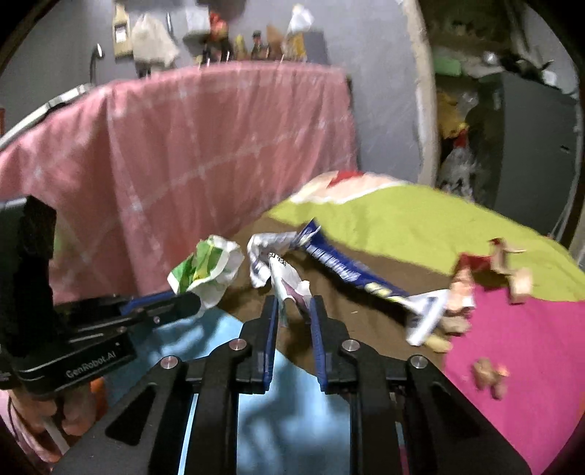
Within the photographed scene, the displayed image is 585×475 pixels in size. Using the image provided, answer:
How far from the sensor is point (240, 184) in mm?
326

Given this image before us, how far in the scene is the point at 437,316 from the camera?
0.12 meters

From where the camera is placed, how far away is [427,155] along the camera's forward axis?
0.55 meters

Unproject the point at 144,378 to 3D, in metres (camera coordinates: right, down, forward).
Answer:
(-0.048, 0.045, 0.053)

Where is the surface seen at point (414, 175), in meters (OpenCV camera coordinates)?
(0.391, -0.215, 0.606)

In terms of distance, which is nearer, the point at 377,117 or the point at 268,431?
the point at 268,431

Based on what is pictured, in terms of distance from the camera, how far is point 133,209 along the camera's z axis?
0.20m

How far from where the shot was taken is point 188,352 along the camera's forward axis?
0.504 ft

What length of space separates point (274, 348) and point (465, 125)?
168.7cm

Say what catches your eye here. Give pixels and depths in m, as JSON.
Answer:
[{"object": "pink cloth", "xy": [183, 164], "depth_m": 0.238}, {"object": "crumpled white-blue wrapper", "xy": [261, 252], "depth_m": 0.199}, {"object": "green wrapper", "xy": [205, 267], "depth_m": 0.155}, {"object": "long blue wrapper", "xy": [347, 270], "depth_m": 0.163}, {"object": "cover", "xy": [420, 227], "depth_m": 0.231}]

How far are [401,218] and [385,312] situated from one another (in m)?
0.14

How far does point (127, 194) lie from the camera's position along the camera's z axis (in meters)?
0.19

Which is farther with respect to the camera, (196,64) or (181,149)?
(196,64)

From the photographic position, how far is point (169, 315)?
12.6 centimetres

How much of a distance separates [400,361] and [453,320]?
4.12 inches

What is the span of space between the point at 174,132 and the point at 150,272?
168 mm

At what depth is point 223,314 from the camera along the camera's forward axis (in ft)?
0.59

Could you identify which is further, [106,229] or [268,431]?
[106,229]
